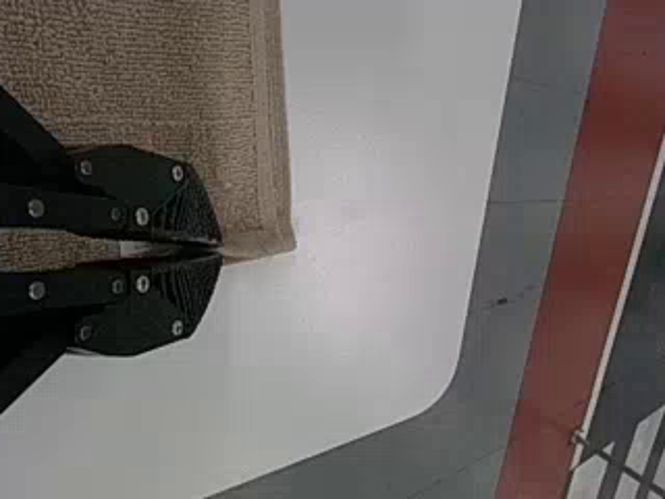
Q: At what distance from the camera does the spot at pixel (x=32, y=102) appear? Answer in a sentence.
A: The z-distance from the camera to the spot at pixel (x=32, y=102) is 16.5 centimetres.
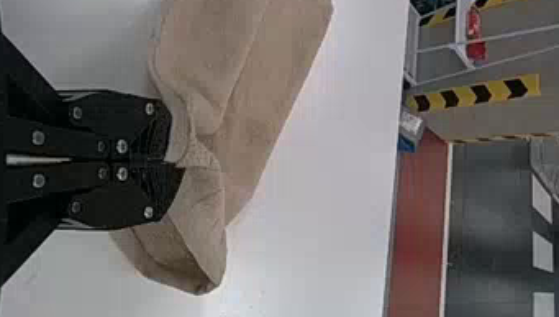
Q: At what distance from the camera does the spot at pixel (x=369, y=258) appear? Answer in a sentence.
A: The z-distance from the camera to the spot at pixel (x=369, y=258) is 56.1 centimetres.
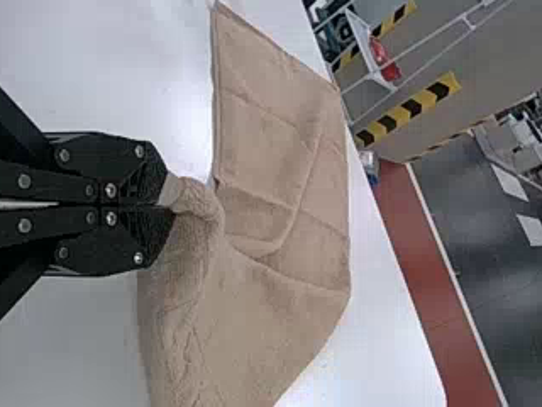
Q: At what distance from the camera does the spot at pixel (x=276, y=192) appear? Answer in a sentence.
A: The z-distance from the camera to the spot at pixel (x=276, y=192) is 51.8 centimetres.
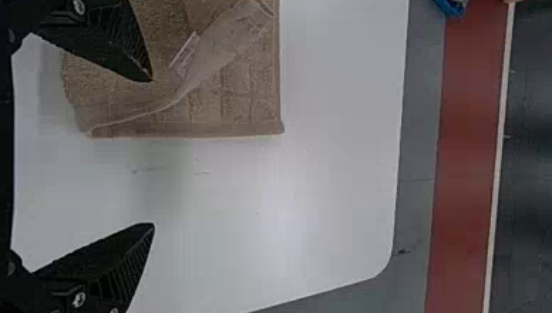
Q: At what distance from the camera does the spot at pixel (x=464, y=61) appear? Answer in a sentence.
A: The z-distance from the camera to the spot at pixel (x=464, y=61) is 203.8 centimetres.
